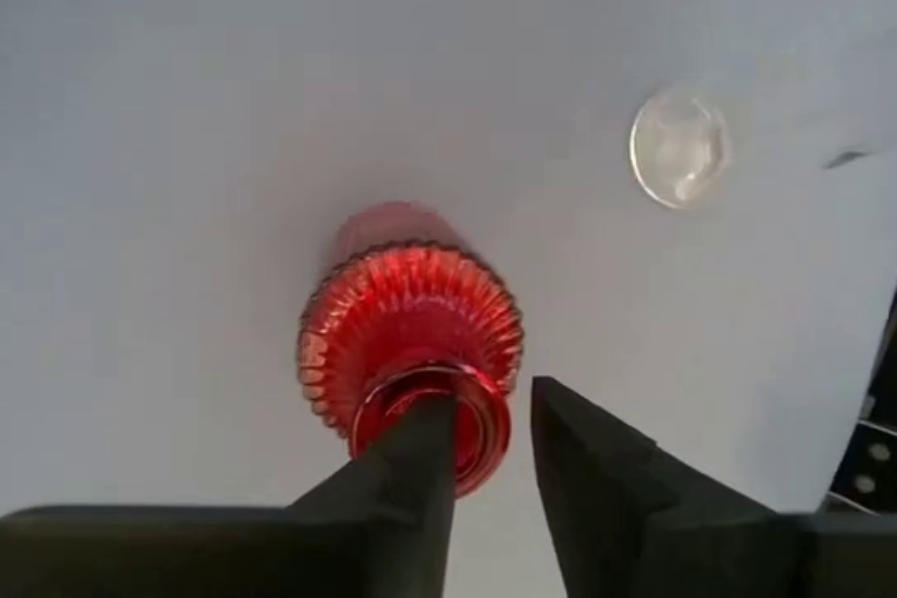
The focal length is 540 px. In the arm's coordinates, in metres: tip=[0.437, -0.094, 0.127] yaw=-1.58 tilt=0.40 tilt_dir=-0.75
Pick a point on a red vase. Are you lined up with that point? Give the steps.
Red vase: pixel (412, 318)
Where the gripper would land: (485, 394)
Offset right in the image ≈ -0.008 m
Offset up in the image ≈ 0.014 m
Image right, in the arm's axes = (cos(yaw), sin(yaw)) = (cos(-1.58), sin(-1.58)) = (-0.009, -1.000)
Image up, in the arm's axes = (-sin(yaw), cos(yaw)) = (1.000, -0.009)
Move = offset right * image right + offset up * image up = -0.008 * (-0.009, -1.000) + 0.014 * (1.000, -0.009) = (0.014, 0.008) m
Goal = tip + move = (0.437, -0.094) + (0.014, 0.008) = (0.451, -0.086) m
Distance to move = sqrt(0.014^2 + 0.008^2) = 0.016 m
Lined up (within 0.02 m)? 0.016 < 0.02, so yes
